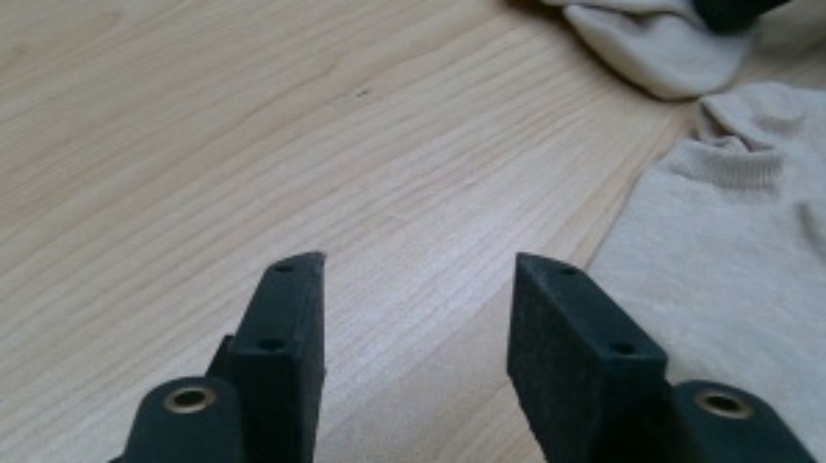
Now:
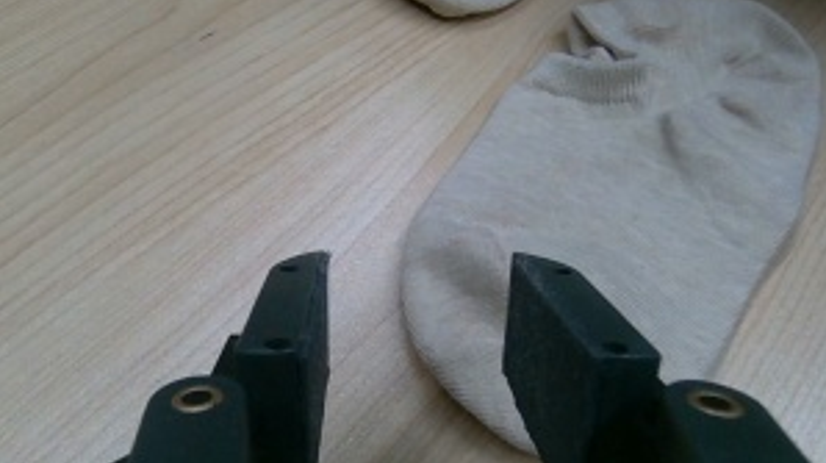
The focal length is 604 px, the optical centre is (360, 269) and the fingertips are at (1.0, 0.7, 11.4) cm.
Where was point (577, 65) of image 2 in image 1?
[714, 153]
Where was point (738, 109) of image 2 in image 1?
out of view
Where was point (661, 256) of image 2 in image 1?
[811, 337]
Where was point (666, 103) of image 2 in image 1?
[799, 192]
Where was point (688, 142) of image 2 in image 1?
out of view
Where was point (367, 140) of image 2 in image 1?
[511, 199]
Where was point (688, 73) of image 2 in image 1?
[814, 163]
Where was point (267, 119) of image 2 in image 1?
[418, 173]
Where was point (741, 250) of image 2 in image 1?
out of view
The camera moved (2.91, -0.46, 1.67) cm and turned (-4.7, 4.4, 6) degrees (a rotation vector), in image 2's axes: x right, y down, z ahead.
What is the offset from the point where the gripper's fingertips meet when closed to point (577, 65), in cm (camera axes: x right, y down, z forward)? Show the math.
Same point in image 1: (714, 153)
Lens distortion: small
Corrected for the turn = (714, 153) rotated by (4.7, -4.4, -6) degrees = (645, 73)
Disparity in x = 645 - 577 = 68 px
Pixels from centre = 645 - 360 = 285 px
Depth = (focal length * move right - pixels from centre * move ahead) / disparity = (604 * 2.91 - 285 * 1.67) / 68 = (1757.64 - 475.95) / 68 = 1281.69 / 68 = 18.8 cm
Right of the camera = (x - centre x) * depth / focal length = (577 - 360) * 18.8 / 604 = 6.8 cm
Down from the camera = (y - centre y) * depth / focal length = (65 - 269) * 18.8 / 604 = -6.3 cm
From the fingertips = (right, down, depth) - fingertips = (6.8, -6.3, 18.8) - (1.0, 0.7, 11.4) = (5.8, -7.0, 7.4) cm
If I closed now, would that point be between the fingertips? no
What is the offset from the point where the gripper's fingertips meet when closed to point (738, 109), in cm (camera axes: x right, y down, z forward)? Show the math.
Same point in image 1: out of view, so can't triangulate
Estimated depth ~ 18.1 cm
Right of the camera ~ 11.5 cm
Down from the camera ~ -4.9 cm
From the fingertips = (right, down, depth) - fingertips = (11.5, -4.9, 18.1) - (1.0, 0.7, 11.4) = (10.5, -5.6, 6.7) cm
If I closed now, would that point be between the fingertips? no
